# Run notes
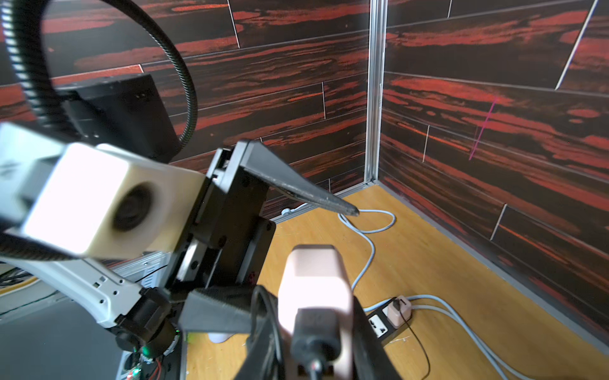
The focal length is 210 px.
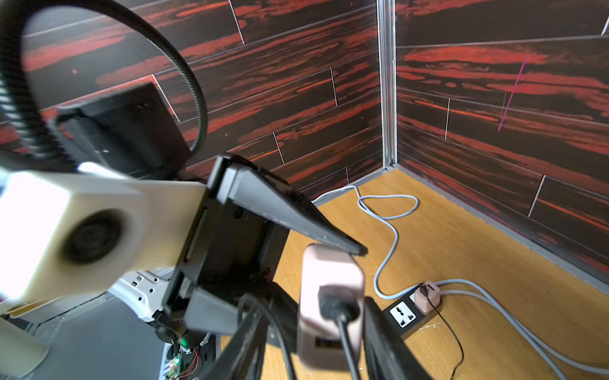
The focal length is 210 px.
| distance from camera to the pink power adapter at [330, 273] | 0.089 m |
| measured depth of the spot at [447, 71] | 0.526 m |
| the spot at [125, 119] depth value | 0.134 m |
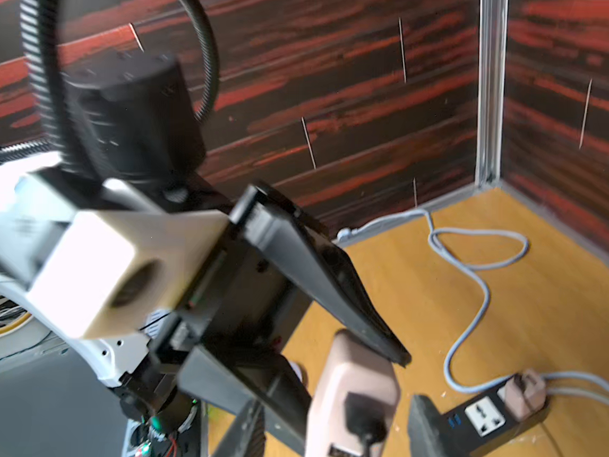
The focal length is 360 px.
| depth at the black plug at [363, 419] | 0.125 m |
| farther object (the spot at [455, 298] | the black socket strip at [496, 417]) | The spot at [455, 298] |
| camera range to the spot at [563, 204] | 0.666 m |
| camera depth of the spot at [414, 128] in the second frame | 0.703 m |
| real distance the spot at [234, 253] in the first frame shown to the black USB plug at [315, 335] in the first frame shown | 0.101 m |
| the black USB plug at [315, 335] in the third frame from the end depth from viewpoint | 0.061 m |
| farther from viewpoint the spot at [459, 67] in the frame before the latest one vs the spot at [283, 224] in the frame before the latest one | The spot at [459, 67] in the frame before the latest one |
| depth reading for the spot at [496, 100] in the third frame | 0.744 m |
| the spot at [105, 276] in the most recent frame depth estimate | 0.105 m |
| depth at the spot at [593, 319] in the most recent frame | 0.518 m |
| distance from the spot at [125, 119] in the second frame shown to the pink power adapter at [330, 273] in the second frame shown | 0.152 m |
